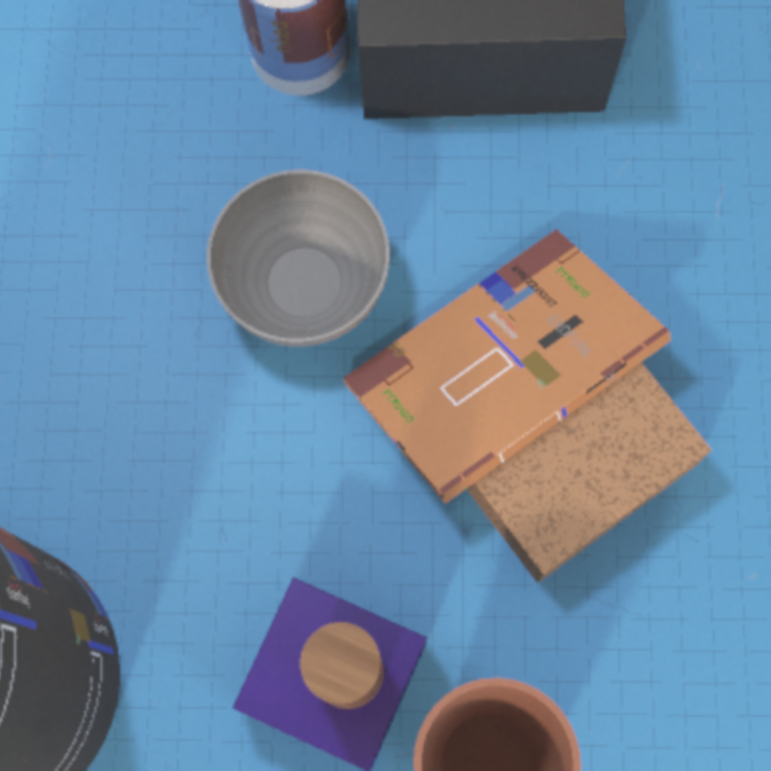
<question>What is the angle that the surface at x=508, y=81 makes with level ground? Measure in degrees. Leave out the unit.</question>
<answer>90</answer>
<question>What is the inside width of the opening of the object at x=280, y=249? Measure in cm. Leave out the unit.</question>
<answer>8</answer>
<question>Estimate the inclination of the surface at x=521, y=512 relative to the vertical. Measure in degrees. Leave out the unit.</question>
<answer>90</answer>
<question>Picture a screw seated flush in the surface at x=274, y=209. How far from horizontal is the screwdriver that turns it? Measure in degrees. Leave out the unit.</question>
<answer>32</answer>
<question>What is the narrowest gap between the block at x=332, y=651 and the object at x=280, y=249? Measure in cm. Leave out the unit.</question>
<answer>11</answer>
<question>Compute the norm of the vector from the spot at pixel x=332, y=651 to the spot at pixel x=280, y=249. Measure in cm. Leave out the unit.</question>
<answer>23</answer>
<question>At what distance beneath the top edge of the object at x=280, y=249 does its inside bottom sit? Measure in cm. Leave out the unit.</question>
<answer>4</answer>
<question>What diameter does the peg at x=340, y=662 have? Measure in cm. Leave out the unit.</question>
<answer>3</answer>
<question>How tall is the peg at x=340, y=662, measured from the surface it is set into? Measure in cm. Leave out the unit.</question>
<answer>7</answer>
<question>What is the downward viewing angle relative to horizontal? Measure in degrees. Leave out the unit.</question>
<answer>75</answer>
